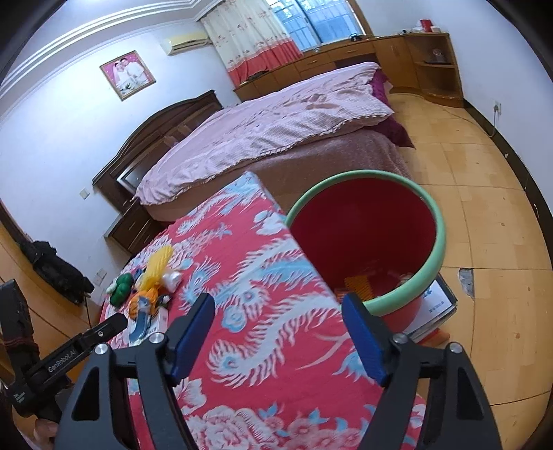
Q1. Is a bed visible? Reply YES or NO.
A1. YES.

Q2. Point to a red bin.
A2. (363, 225)

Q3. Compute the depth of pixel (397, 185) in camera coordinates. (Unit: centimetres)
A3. 28.4 cm.

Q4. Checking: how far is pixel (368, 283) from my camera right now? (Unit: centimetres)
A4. 43.5 cm.

